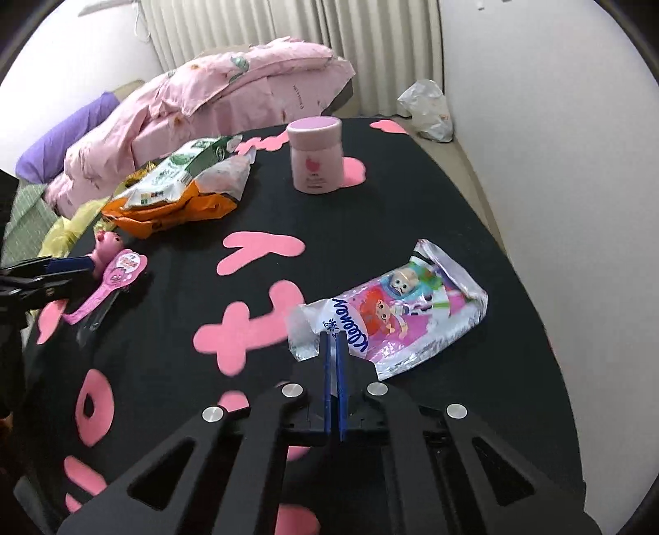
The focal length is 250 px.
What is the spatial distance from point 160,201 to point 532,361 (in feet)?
1.029

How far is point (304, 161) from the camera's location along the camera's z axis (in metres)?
0.215

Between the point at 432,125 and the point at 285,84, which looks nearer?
the point at 285,84

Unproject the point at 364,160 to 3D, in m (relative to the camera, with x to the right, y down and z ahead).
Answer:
(0.041, -0.140, 0.281)

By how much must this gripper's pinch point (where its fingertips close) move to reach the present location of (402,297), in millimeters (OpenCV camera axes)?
(39, -25, 10)

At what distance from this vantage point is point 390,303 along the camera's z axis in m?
0.137

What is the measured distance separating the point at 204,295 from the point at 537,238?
0.757 meters

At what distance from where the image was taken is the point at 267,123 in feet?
1.699

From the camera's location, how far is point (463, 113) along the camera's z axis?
1108mm

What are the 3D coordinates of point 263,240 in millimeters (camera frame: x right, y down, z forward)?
(-53, -30, 199)

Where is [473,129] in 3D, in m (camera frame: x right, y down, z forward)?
(0.739, -0.757, 0.994)

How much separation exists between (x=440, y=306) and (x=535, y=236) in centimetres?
66.1

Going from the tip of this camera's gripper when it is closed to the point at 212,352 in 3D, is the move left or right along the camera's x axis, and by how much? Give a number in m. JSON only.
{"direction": "left", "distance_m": 0.072}

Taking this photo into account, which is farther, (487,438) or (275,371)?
(275,371)

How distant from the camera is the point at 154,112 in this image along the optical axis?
45.9 cm

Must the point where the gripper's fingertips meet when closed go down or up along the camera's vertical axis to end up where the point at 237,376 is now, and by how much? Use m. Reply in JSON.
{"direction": "down", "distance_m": 0.019}

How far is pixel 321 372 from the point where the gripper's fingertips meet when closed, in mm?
41

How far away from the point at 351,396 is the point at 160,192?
0.764ft

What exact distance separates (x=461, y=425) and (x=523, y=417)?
85 millimetres

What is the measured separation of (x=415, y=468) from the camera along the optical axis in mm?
44

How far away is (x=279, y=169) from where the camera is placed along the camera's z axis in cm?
28.0

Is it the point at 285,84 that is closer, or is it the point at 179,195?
the point at 179,195

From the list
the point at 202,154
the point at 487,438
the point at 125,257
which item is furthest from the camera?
the point at 202,154

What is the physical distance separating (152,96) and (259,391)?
2.786 feet

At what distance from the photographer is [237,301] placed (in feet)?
0.531

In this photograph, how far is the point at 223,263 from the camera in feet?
0.611

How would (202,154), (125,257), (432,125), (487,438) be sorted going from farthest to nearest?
(432,125), (202,154), (125,257), (487,438)
